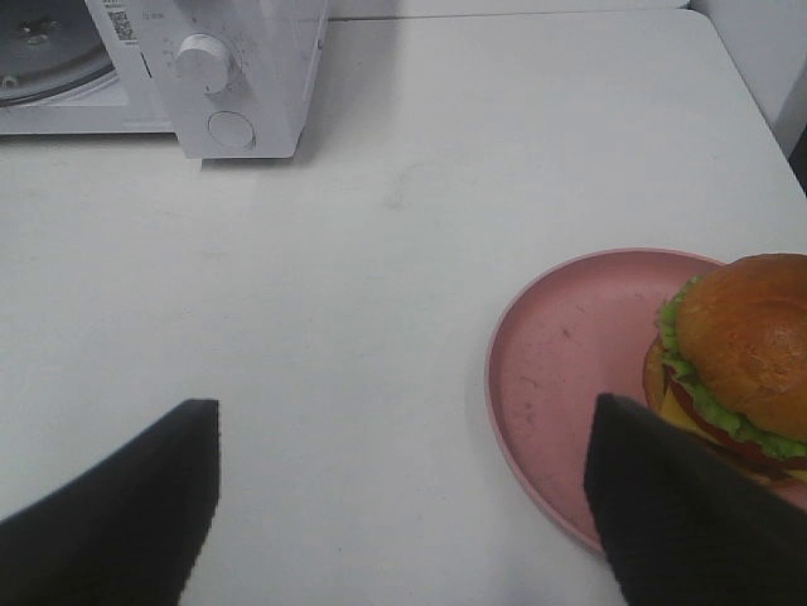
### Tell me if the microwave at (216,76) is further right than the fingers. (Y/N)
N

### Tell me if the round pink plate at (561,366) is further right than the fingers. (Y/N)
Y

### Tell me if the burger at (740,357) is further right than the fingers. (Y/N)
Y

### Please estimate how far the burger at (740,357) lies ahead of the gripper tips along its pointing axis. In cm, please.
Approximately 13.3 cm

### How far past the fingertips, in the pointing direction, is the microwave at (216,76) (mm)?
Approximately 369 mm

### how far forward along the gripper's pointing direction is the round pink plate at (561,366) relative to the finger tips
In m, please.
Approximately 0.238 m

